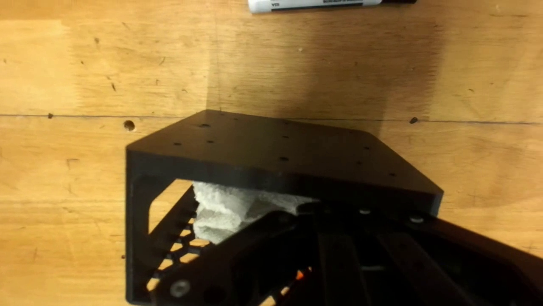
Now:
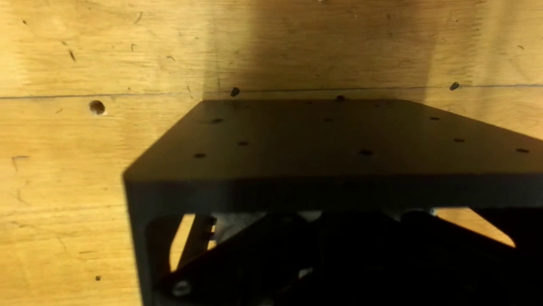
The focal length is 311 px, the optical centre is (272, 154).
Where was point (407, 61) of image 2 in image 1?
[373, 99]
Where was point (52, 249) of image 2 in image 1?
[91, 231]
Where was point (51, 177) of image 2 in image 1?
[93, 176]
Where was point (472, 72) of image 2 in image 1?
[429, 109]
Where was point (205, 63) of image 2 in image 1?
[211, 95]
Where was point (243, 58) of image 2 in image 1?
[239, 92]
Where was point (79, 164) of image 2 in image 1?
[114, 167]
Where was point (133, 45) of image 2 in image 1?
[157, 80]
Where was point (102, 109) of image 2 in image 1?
[133, 126]
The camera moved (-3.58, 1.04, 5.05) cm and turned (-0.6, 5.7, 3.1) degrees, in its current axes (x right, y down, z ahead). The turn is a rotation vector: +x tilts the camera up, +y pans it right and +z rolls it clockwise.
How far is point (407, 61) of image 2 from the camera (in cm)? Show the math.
Match in image 1: (373, 99)
Lens distortion: small
Without the rotation = (373, 99) rotated by (0.6, -5.7, -3.1) degrees = (337, 93)
Disparity in x = 337 - 407 = -70 px
Pixels from centre = 337 - 272 = 65 px
Depth = (focal length * move right - pixels from centre * move ahead) / disparity = (311 * (-3.58) - 65 * 5.05) / (-70) = (-1113.38 - 328.25) / (-70) = -1441.63 / (-70) = 20.6 cm
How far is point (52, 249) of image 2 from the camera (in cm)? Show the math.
Match in image 1: (91, 231)
Lens distortion: small
Without the rotation = (91, 231) rotated by (0.6, -5.7, -3.1) degrees = (52, 244)
Disparity in y = 244 - 249 = -5 px, too small to triangulate
Depth: about 23.3 cm
